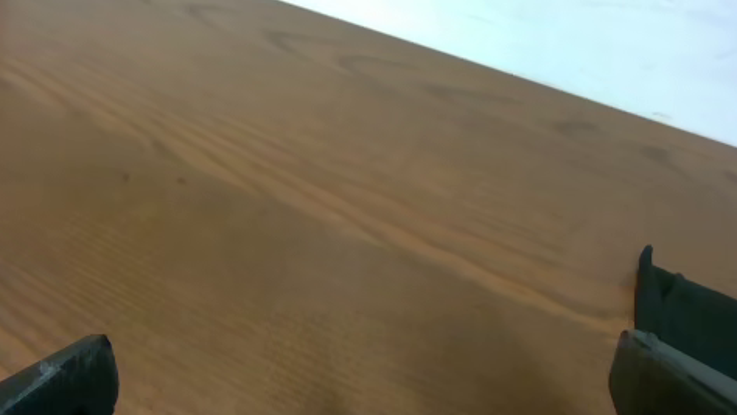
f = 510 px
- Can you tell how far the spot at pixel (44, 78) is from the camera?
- ~426 millimeters
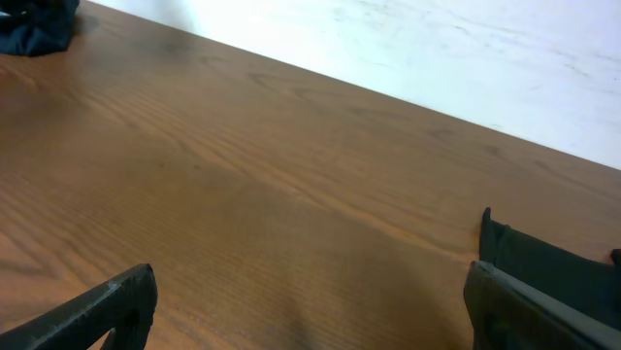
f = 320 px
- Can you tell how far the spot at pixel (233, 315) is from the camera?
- ~240 millimeters
